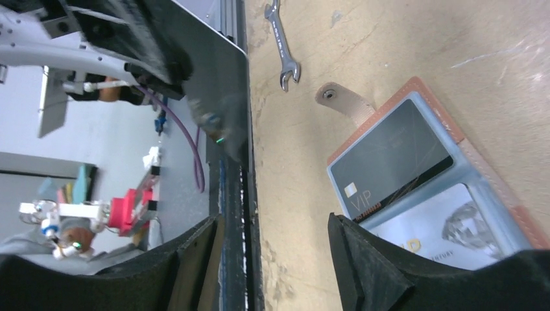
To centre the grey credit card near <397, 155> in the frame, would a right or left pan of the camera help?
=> right
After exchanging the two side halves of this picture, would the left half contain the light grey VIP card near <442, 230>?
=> yes
